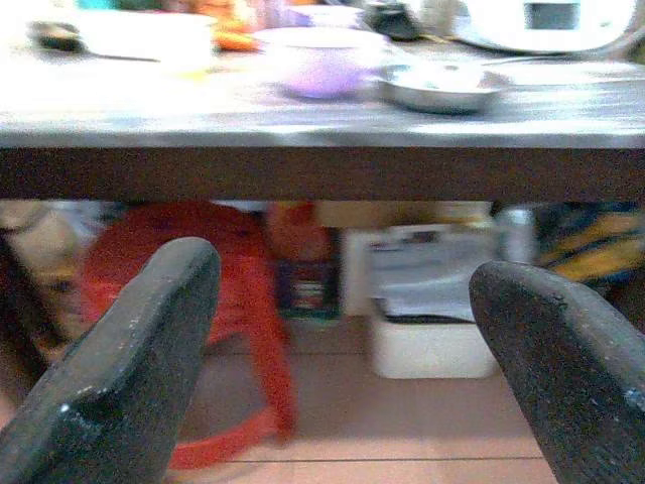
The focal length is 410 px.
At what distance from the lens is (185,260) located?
84 mm

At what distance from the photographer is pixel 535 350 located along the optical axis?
0.08 metres

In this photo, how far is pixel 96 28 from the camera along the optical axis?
25.66 inches

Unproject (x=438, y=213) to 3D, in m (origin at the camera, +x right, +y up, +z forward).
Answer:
(0.281, 0.075, 1.033)

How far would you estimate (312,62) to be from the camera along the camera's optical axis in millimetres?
437

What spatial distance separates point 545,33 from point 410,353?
2.282 feet

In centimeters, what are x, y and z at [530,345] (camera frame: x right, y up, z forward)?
(4.0, -2.0, 8.1)

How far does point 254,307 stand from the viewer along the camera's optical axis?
67.4 centimetres

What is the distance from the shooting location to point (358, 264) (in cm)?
105.9

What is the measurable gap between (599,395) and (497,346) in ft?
0.10

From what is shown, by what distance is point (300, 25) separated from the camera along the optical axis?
794 millimetres

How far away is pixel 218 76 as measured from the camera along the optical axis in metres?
0.60

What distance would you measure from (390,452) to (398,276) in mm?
374

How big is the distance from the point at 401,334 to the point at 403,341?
0.086 ft

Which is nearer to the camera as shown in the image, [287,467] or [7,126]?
[7,126]

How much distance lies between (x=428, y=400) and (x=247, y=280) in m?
0.58

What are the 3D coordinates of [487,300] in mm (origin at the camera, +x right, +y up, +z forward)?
(39, -14, 100)

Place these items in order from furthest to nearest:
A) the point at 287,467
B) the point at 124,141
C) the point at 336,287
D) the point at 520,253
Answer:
the point at 336,287, the point at 520,253, the point at 287,467, the point at 124,141

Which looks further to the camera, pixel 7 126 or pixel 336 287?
pixel 336 287

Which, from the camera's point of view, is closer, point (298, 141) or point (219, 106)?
point (298, 141)

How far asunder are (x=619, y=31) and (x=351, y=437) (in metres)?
0.94

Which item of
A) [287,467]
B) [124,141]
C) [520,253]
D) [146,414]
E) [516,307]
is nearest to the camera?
[146,414]

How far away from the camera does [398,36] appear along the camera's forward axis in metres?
0.87
